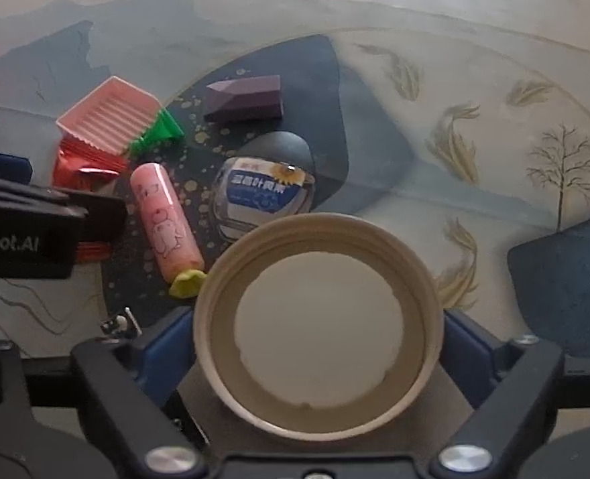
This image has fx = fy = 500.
[request] Point (397,282) — depth in inches? Format: JSON
[reply] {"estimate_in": 5.9}
[request] Assess if point (222,91) is at a larger distance from the camera than point (285,388). Format: JSON
[reply] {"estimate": true}
[request] Work out whether point (456,41) or point (548,282) is the more distant one. Format: JSON
[reply] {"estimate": "point (456,41)"}
[request] Estimate the distance between the camera and point (412,384). Report lengths in inches. Format: JSON
[reply] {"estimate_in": 4.9}
[request] Depth estimate for point (424,179), please. Report lengths in inches. Format: JSON
[reply] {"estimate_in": 8.1}
